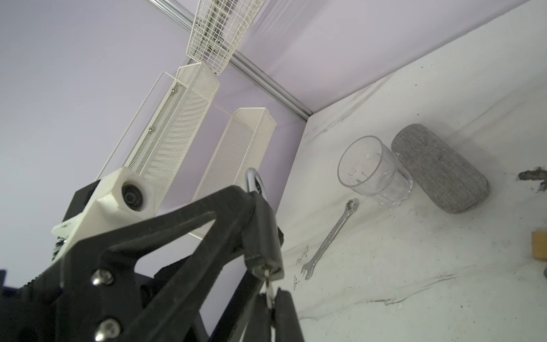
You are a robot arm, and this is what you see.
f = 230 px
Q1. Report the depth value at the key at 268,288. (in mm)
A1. roughly 92 mm

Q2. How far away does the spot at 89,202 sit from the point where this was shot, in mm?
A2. roughly 145 mm

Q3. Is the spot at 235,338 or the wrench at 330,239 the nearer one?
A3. the spot at 235,338

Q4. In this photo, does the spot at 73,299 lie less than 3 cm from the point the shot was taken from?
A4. no

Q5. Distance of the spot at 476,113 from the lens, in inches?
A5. roughly 13.3 in

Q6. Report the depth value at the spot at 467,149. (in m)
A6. roughly 0.325 m

